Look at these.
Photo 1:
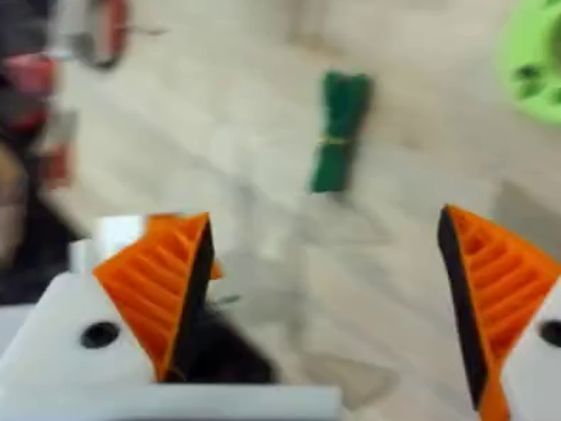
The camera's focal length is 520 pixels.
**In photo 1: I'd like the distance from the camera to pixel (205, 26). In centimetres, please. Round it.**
Around 56 cm

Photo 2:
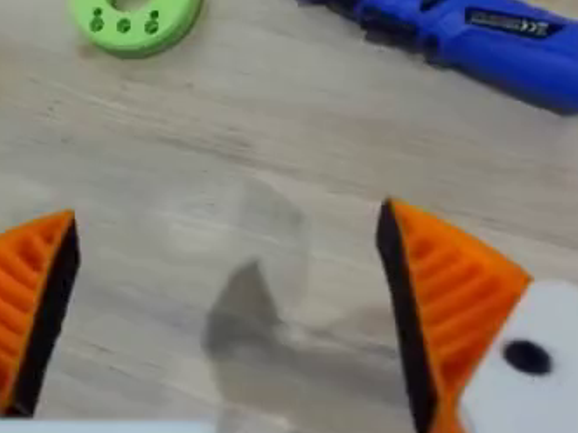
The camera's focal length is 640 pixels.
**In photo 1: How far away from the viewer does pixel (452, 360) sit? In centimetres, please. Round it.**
Around 37 cm

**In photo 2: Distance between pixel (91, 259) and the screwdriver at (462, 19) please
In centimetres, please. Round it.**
Around 27 cm

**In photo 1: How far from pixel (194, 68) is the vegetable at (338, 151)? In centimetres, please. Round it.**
Around 25 cm

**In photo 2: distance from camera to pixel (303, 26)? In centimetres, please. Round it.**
Around 42 cm

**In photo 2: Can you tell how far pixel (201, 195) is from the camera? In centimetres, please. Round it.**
Around 41 cm

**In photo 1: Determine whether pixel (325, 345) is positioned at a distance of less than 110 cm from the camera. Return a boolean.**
True

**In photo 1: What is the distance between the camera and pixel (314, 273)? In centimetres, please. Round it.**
Around 46 cm

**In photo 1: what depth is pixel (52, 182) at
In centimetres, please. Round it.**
Around 90 cm

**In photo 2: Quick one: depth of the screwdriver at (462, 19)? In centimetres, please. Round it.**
Around 37 cm

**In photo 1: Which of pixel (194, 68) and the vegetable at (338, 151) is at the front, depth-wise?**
The vegetable at (338, 151)

